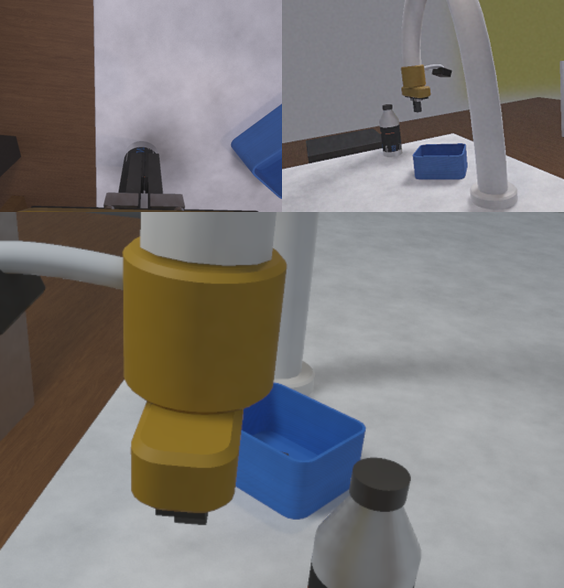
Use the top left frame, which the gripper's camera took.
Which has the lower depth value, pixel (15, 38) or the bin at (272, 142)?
the bin at (272, 142)

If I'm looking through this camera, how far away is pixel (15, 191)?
1581 millimetres

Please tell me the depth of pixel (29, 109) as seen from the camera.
1202 millimetres

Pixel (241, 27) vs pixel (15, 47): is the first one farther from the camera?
no

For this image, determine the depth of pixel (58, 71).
1072 millimetres

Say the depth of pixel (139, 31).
191 millimetres

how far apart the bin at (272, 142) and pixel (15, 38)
1354 millimetres

